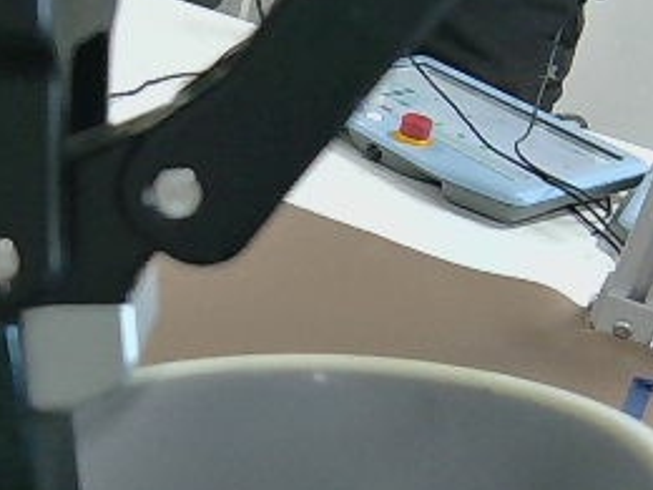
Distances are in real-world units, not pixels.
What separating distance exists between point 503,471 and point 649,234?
45.4cm

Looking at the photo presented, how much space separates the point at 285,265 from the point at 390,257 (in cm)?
6.7

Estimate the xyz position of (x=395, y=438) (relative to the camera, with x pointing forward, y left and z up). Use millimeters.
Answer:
(161, -9, -27)

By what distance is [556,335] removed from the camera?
0.609m

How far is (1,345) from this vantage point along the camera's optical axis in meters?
0.121

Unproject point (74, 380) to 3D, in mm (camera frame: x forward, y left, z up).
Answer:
(125, 28, -15)

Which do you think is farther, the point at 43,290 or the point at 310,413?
the point at 310,413

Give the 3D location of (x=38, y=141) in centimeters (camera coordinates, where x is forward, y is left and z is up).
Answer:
(11.2, 2.8, 1.0)

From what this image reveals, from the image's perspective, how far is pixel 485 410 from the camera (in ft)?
0.510

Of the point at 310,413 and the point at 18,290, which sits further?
the point at 310,413

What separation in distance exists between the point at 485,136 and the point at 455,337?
1.771 feet

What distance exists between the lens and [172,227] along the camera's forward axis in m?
0.117

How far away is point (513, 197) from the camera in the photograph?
3.245 ft

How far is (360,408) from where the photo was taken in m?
0.161

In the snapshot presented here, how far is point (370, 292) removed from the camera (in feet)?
1.997

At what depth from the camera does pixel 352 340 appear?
1.843 ft

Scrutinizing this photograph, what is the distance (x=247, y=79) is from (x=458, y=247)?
0.838 meters

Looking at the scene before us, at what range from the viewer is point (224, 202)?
11.5cm

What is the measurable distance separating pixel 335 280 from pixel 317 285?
14mm

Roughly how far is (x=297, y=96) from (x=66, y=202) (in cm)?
2.6
